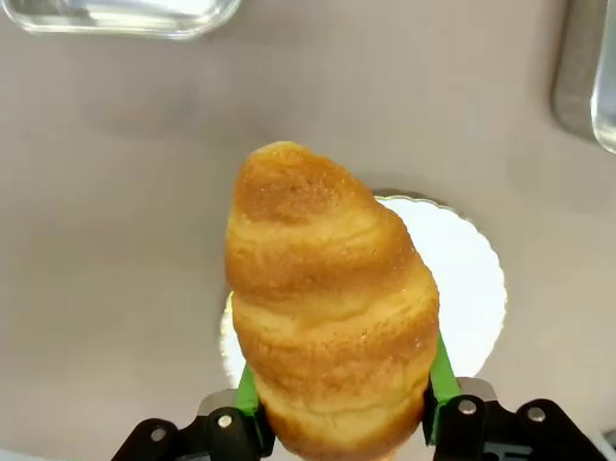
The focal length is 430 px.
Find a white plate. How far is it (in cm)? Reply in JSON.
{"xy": [458, 254], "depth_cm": 30.1}
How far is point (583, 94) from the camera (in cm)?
23.3
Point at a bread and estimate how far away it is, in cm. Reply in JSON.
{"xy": [336, 294], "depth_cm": 9.5}
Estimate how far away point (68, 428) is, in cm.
32.8
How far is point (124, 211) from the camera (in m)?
0.260
